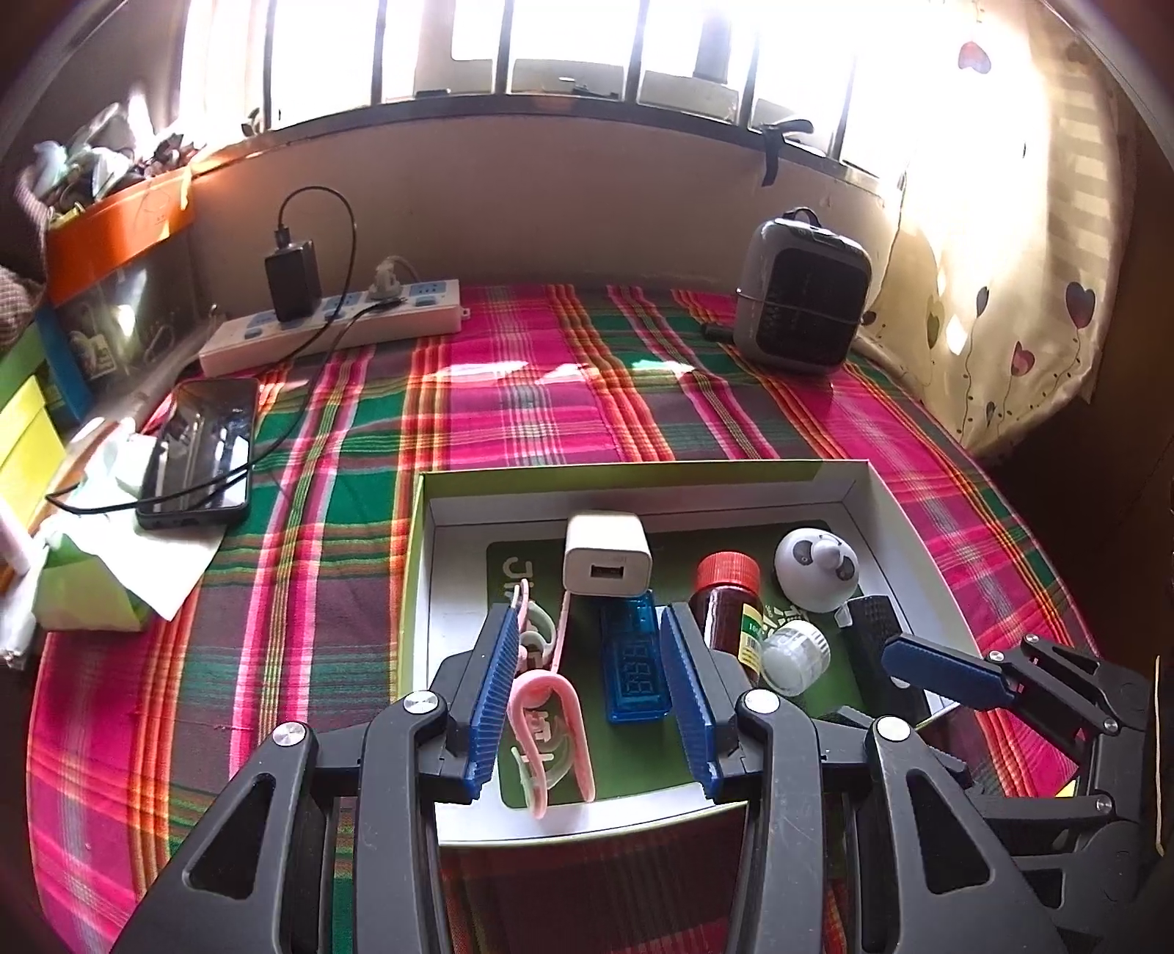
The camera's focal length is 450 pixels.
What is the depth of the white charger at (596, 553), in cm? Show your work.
Physical size ≈ 3.2 cm
Edges: (564, 552), (650, 556)
Apparent size = √((650 − 564)² + (556 − 552)²) = 86 px
Depth = focal length × physical size / apparent size = 450 × 3.2 / 86 = 16.7 cm
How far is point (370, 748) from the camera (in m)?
0.062
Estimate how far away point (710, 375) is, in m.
0.345
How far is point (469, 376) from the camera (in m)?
0.308
